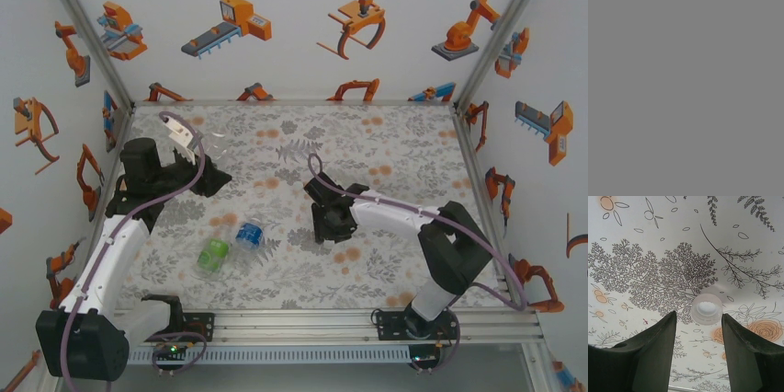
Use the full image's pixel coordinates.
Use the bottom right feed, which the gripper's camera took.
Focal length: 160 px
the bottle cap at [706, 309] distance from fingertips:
0.013m.
